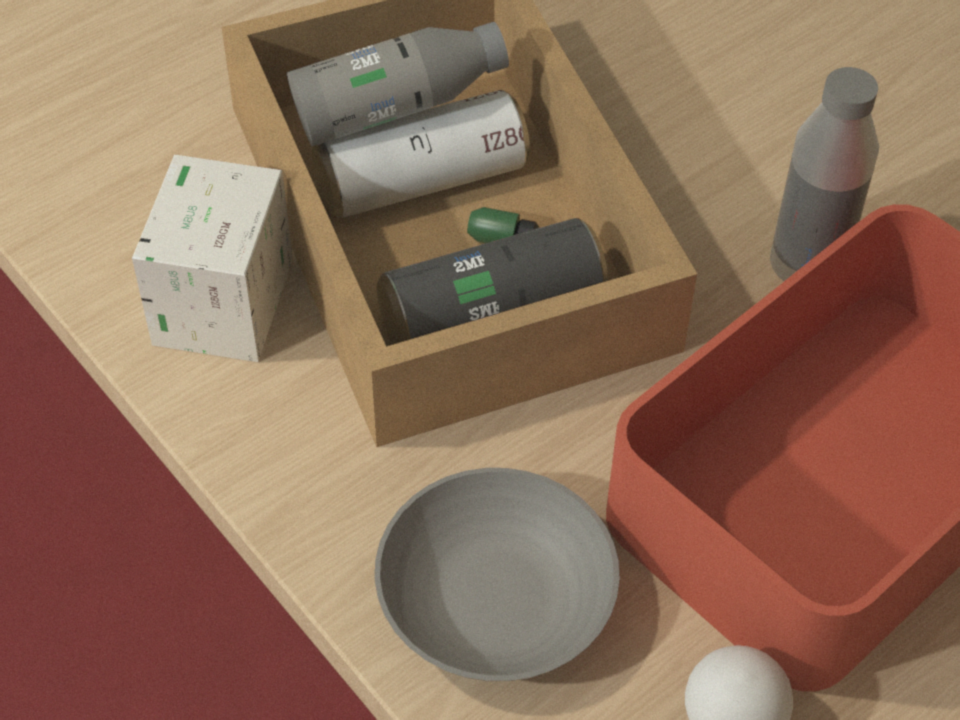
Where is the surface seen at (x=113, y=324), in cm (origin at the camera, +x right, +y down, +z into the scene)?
(-22.7, -2.2, 107.4)

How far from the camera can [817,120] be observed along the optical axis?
100.6 centimetres

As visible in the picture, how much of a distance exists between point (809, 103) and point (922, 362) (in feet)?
0.757

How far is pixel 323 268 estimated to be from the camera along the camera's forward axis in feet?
3.334

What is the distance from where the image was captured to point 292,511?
99.3cm

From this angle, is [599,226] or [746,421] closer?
[746,421]

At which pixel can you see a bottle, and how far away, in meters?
[393,79], 1.068 meters

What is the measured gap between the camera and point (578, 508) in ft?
3.154

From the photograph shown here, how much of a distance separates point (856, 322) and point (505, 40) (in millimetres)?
311

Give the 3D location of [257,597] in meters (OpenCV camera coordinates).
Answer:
(-0.244, 0.260, 1.899)

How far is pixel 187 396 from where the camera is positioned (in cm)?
104.1

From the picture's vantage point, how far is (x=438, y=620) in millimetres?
947

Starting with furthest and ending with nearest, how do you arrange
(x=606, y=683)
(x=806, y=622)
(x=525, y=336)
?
(x=525, y=336) → (x=606, y=683) → (x=806, y=622)

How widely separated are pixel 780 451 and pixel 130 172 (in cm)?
46.6

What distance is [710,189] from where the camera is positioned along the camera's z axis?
1148mm

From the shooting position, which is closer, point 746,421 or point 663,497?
point 663,497

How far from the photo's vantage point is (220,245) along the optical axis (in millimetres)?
1004

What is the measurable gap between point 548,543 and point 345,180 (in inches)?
10.76

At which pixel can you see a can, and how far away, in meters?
(422,153), 1.098 meters
